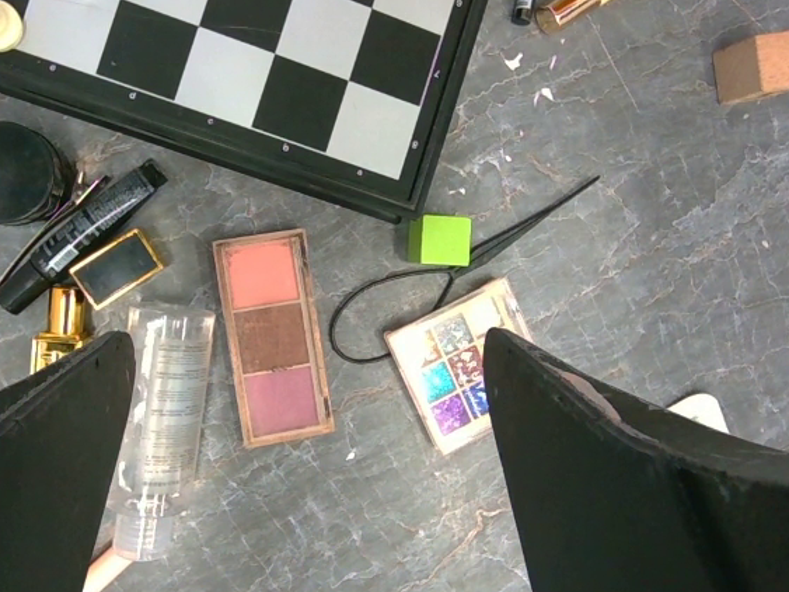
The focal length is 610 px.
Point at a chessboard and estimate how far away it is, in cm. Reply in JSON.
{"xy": [261, 46], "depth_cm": 27.1}
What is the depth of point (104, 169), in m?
0.301
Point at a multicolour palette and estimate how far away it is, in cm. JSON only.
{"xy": [433, 345], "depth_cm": 31.8}
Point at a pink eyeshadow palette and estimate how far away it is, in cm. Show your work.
Pixel: (265, 278)
Edge pixels: (258, 236), (289, 441)
Size in pixels = sqrt((289 - 258)^2 + (441 - 236)^2) = 207 px
True size ≈ 10.6 cm
Depth = focal length * true size / size in pixels = 610 * 10.6 / 207 = 31.2 cm
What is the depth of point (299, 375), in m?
0.309
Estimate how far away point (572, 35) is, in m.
0.331
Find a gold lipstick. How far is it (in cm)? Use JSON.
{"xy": [66, 320], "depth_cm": 28.4}
